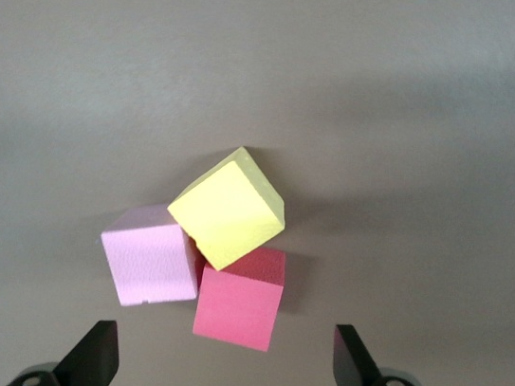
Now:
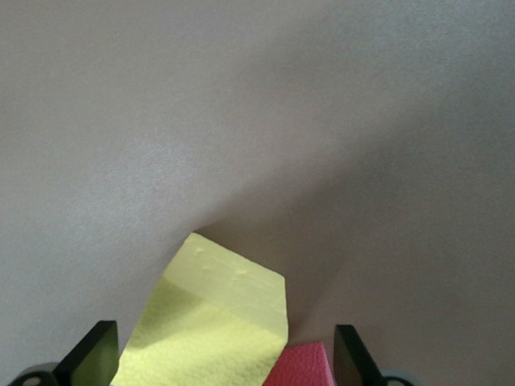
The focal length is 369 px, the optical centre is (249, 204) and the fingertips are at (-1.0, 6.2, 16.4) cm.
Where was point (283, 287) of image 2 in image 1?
[283, 206]
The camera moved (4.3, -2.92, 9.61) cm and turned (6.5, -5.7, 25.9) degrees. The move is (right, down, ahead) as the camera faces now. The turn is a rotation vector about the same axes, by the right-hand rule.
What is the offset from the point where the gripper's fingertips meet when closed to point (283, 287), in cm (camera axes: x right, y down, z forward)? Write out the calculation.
In image 1: (283, 206)
Lens distortion: small
With the camera's turn undone = (283, 206) rotated by (-6.5, 5.7, -25.9) degrees = (326, 223)
Parallax in y = 223 - 287 = -64 px
Pixels from centre = 223 - 204 = 19 px
Depth = (focal length × move down - pixels from centre × move ahead) / parallax = (369 × (-2.92) - 19 × 9.61) / (-64) = (-1077.48 - 182.59) / (-64) = -1260.07 / (-64) = 19.7 cm
Right of the camera = (x - centre x) × depth / focal length = (283 - 249) × 19.7 / 369 = 1.8 cm
Down from the camera = (y - centre y) × depth / focal length = (287 - 204) × 19.7 / 369 = 4.4 cm
From the fingertips = (right, down, depth) - fingertips = (1.8, 4.4, 19.7) - (-1.0, 6.2, 16.4) = (2.8, -1.8, 3.3) cm
Would the fingertips close on that exact spot? no
